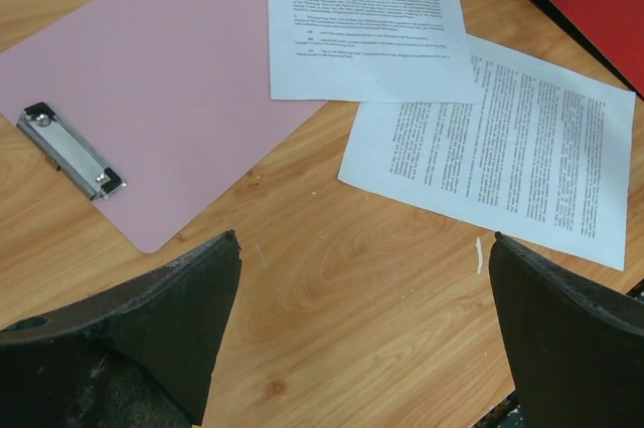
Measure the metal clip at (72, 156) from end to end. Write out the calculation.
Physical size ≈ 9.9 cm
Edge pixels: (25, 109), (111, 195)
Size in the image = √((111 - 25)² + (195 - 109)²) = 122 px
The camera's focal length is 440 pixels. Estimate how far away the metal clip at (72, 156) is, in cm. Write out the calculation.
Distance from the camera = focal length × physical size / size in the image = 440 × 9.9 / 122 = 35.7 cm
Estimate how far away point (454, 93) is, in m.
0.447
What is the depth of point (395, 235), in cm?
39.0
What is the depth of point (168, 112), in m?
0.381
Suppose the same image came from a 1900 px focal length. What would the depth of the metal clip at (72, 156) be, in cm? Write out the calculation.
Distance from the camera = focal length × physical size / size in the image = 1900 × 9.9 / 122 = 154.2 cm
